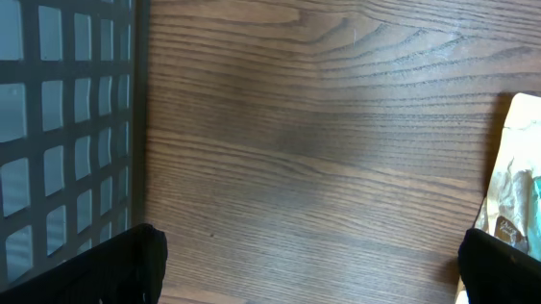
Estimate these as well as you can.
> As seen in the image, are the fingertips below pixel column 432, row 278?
No.
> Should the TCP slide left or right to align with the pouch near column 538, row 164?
right
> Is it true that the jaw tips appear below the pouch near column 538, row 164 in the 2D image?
Yes.
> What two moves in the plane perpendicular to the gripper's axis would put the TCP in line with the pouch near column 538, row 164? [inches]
The gripper should go 6.9 inches to the right and 2.1 inches down.
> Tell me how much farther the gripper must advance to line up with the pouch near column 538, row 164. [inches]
Something like 5.1 inches.
